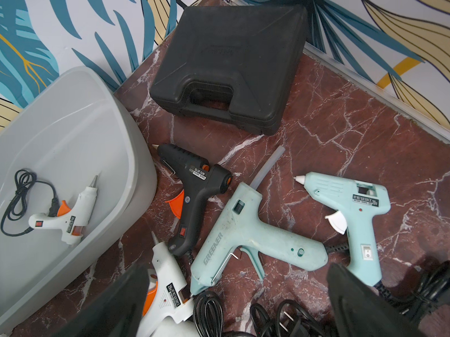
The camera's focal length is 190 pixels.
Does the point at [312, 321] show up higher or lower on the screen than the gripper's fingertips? In the picture, the point at [312, 321] appears lower than the gripper's fingertips.
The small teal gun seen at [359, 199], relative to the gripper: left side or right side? It's right for the small teal gun seen at [359, 199].
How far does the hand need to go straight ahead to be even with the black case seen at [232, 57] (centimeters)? 27.3 cm forward.
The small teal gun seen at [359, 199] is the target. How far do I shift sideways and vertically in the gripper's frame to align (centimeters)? Aligning the claw with the small teal gun seen at [359, 199] in the end effector's frame takes 15.3 cm right and 5.3 cm down.
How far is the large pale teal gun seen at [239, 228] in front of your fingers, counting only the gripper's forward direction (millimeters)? The large pale teal gun seen at [239, 228] is 135 mm ahead.
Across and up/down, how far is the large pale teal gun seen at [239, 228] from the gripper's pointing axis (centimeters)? The alignment correction needed for the large pale teal gun seen at [239, 228] in the gripper frame is 0.3 cm right and 10.1 cm down.
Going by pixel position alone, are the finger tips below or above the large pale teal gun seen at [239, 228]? In the picture, the finger tips are below the large pale teal gun seen at [239, 228].
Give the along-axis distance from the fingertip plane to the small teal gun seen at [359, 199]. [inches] 5.3 in more.
